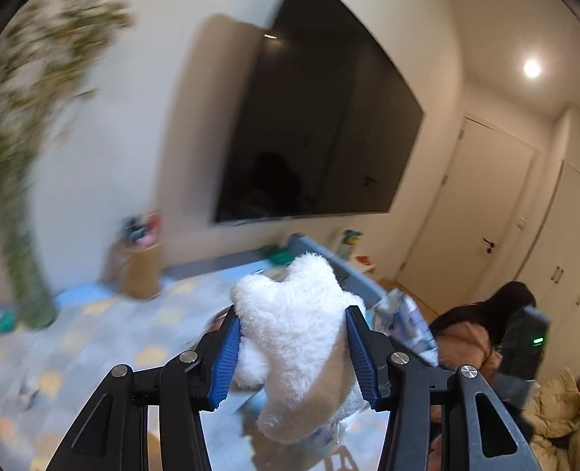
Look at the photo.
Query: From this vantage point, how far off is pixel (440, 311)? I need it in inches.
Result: 79.0
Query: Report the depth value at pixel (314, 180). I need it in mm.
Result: 583
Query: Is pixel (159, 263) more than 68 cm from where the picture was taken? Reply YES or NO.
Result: NO.
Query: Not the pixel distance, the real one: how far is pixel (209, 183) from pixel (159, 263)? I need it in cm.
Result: 19.4
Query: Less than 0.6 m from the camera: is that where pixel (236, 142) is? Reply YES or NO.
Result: YES.
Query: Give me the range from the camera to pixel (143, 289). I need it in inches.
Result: 15.0
